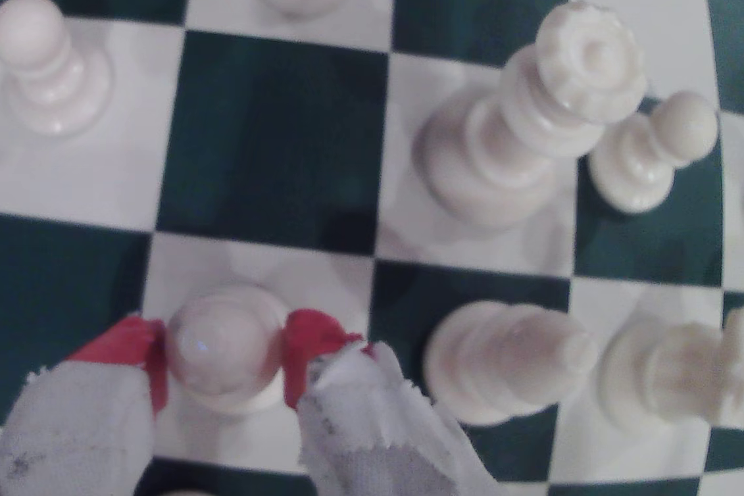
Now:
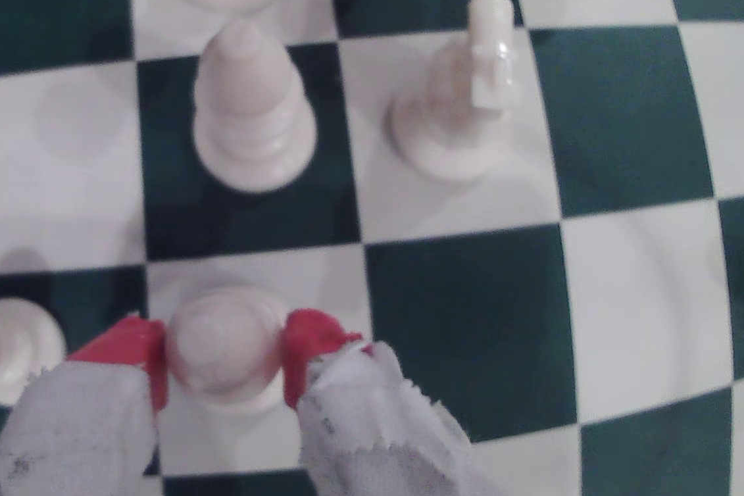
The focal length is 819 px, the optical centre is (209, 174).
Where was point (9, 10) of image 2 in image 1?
[238, 157]
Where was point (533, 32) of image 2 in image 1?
[726, 293]
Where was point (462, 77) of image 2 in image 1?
[704, 377]
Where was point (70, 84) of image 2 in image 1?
[299, 267]
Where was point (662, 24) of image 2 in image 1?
out of view
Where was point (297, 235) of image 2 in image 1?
[496, 468]
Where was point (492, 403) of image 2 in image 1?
out of view
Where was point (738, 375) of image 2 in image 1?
out of view
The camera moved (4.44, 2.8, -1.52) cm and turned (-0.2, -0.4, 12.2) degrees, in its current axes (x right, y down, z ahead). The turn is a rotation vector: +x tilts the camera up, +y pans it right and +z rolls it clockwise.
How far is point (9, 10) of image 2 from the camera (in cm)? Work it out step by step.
Same point in image 1: (238, 157)
Lens distortion: too large to triangulate
Depth by eye ~ 15.4 cm
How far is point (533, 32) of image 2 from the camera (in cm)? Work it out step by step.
Same point in image 1: (726, 293)
Lens distortion: too large to triangulate
Depth by eye ~ 14.2 cm
